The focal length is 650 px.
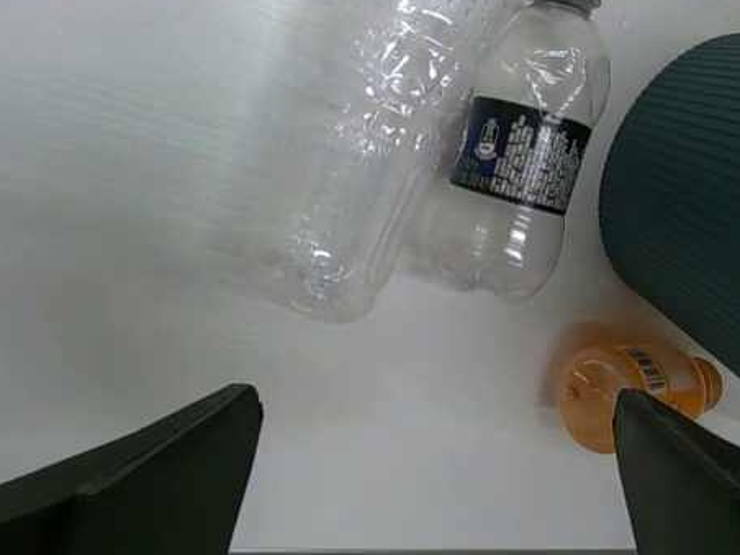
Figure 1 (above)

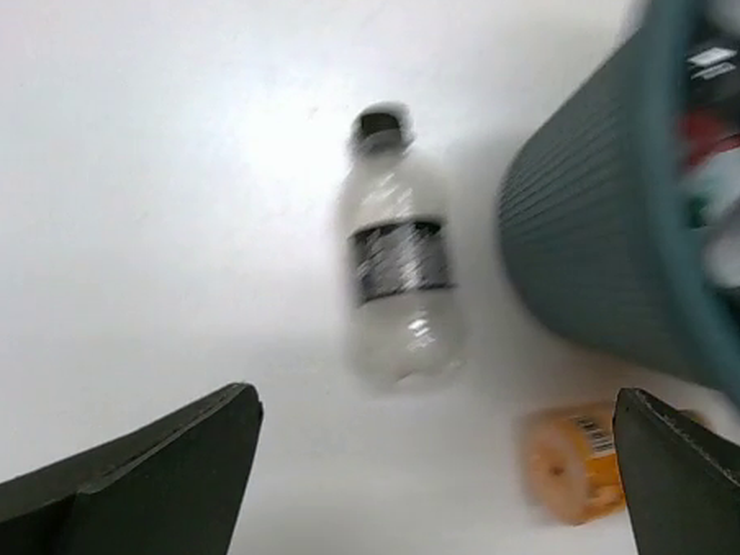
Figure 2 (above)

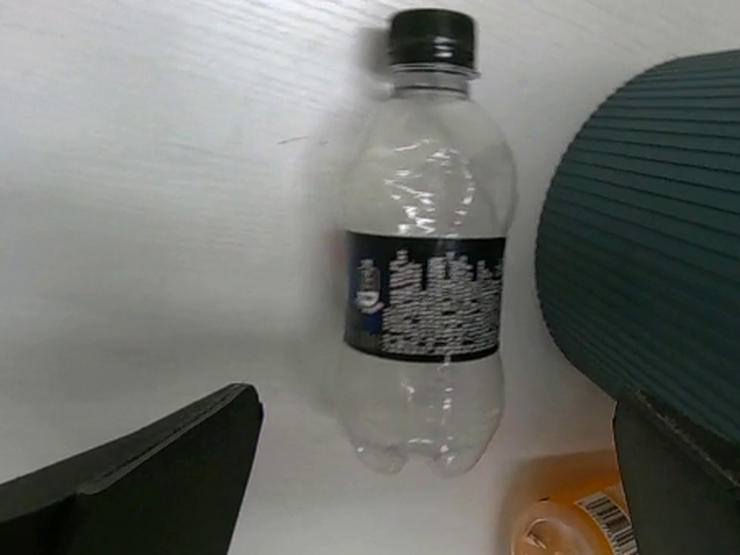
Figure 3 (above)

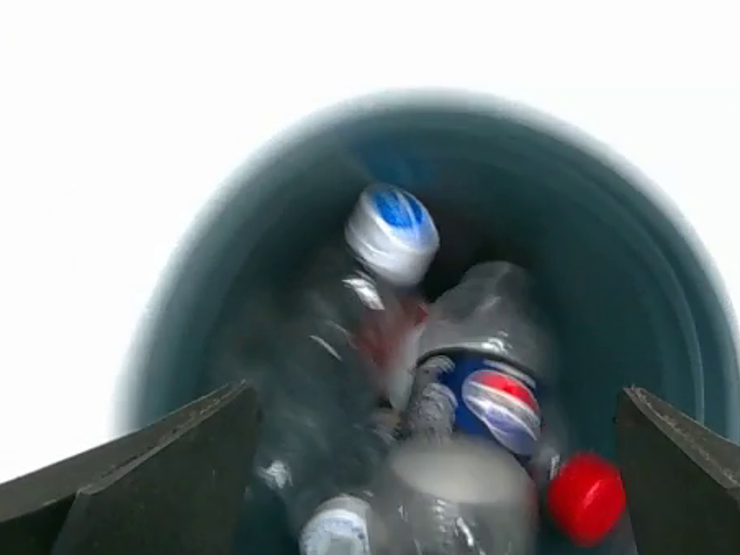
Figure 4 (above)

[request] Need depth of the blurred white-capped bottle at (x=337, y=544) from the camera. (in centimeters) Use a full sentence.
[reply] The z-distance from the camera to the blurred white-capped bottle at (x=337, y=544) is 27.5 cm.
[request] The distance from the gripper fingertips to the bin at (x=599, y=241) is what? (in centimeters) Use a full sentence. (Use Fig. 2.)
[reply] Measured from the fingertips, the bin at (x=599, y=241) is 12.1 cm away.
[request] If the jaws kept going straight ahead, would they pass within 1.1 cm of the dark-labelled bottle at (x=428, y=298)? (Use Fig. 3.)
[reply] No
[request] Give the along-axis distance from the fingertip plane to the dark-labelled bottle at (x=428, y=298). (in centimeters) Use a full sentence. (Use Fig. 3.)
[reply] Looking down the gripper's axis, the fingertips are behind the dark-labelled bottle at (x=428, y=298) by 5.5 cm.
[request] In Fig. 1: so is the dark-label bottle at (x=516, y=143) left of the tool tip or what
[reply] No
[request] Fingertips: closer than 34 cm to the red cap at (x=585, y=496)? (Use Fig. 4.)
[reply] Yes
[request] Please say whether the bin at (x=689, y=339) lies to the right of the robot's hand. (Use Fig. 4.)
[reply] Yes
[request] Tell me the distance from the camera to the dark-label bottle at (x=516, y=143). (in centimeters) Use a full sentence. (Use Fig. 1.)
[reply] The picture puts the dark-label bottle at (x=516, y=143) at a depth of 27.5 cm.
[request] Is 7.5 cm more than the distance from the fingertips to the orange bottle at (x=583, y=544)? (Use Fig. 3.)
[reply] No
